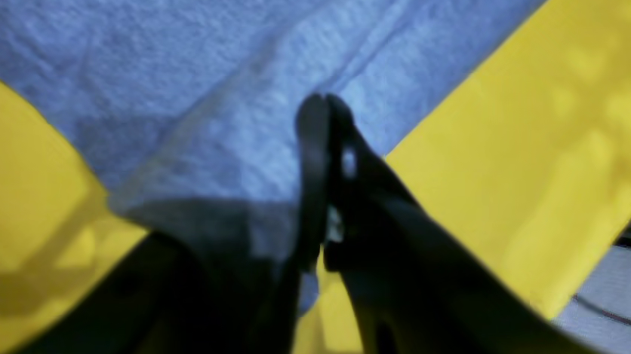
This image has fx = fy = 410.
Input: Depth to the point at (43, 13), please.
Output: 17.1 cm.
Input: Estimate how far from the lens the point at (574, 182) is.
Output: 23.9 cm.
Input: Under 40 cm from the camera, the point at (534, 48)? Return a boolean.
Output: True
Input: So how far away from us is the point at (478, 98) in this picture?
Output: 22.8 cm.
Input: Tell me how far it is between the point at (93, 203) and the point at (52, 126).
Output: 3.8 cm.
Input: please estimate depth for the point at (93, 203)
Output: 17.5 cm.
